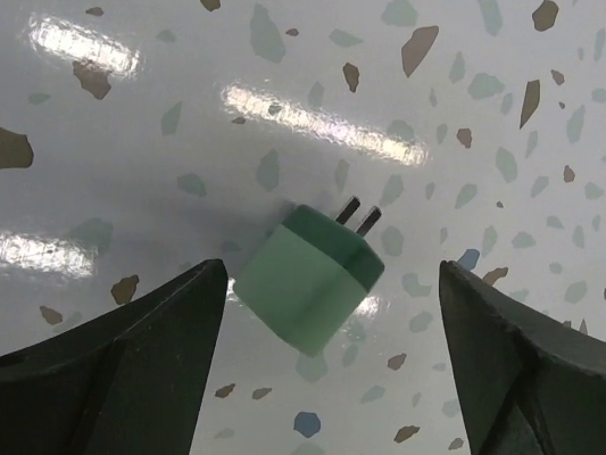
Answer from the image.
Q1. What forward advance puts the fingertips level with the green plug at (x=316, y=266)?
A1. 1.2 centimeters.

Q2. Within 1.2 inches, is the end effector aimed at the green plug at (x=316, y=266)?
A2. Yep.

